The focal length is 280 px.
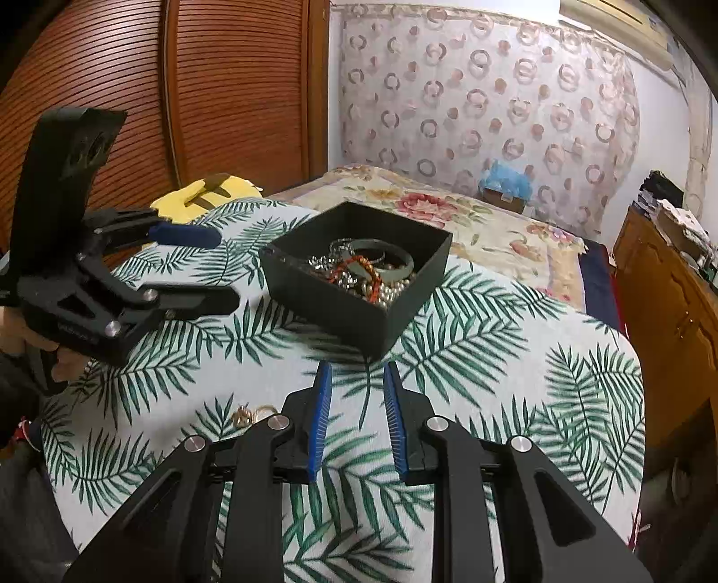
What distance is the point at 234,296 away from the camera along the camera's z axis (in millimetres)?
136

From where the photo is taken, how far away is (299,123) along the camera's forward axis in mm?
1142

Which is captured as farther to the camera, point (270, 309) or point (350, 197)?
point (350, 197)

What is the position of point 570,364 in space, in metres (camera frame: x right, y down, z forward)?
(0.197, 0.058, 0.196)

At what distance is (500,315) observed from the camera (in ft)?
0.801

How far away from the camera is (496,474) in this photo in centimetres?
6.3

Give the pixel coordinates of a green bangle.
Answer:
[391,258]

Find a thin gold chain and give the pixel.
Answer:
[249, 415]

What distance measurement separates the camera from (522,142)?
4.672 feet

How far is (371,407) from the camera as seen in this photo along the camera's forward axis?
0.181m

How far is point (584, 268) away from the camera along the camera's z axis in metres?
0.838

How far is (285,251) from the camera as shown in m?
0.249

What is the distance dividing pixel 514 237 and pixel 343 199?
0.732 m

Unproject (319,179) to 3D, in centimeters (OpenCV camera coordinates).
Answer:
(-19.0, -61.4, 128.3)

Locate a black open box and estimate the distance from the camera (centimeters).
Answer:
(328, 309), 20.8 centimeters

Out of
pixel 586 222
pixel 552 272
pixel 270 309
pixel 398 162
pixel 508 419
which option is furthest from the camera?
pixel 398 162

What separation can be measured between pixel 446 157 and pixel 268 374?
81.81 inches

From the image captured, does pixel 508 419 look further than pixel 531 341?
No

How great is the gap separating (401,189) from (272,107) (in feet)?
2.403

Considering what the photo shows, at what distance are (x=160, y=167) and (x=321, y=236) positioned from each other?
0.857m
